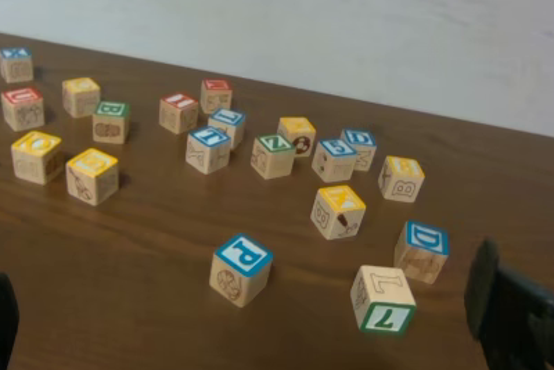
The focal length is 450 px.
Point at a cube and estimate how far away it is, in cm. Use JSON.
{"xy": [240, 259], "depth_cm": 29.4}
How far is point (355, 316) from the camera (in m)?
0.30
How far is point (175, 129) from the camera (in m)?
0.47
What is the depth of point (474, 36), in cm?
55.3
